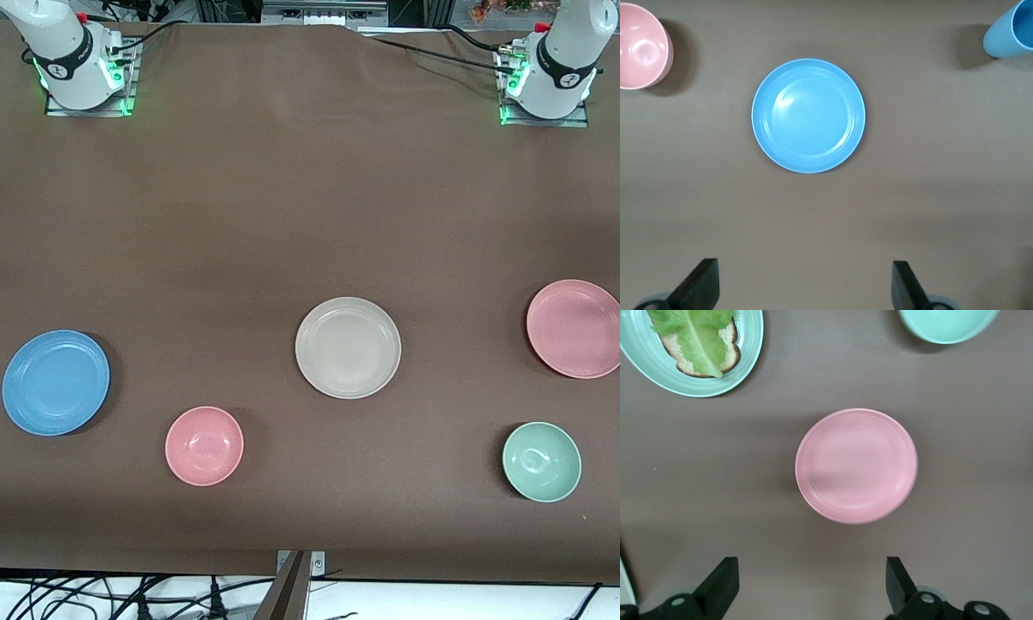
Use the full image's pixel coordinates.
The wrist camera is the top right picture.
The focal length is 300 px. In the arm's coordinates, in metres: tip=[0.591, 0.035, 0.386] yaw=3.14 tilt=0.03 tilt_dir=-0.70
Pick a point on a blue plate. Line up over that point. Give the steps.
Blue plate: at (809, 116)
Spot straight below the gripper: (824, 172)
Offset right in the image ≈ -0.026 m
Offset up in the image ≈ 0.104 m
Image right, in the arm's axes = (cos(yaw), sin(yaw)) = (cos(3.14), sin(3.14)) = (-1.000, 0.002)
Image up, in the arm's axes = (-sin(yaw), cos(yaw)) = (-0.002, -1.000)
Move = offset right × image right + offset up × image up = -0.026 × (-1.000, 0.002) + 0.104 × (-0.002, -1.000) = (0.026, -0.104) m
New position = tip + move = (0.591, 0.035) + (0.026, -0.104) = (0.617, -0.069) m
Distance to move = √(0.026² + (-0.104)²) = 0.107 m
Lined up before the move (within 0.02 m)? 0.107 ≥ 0.02, so no
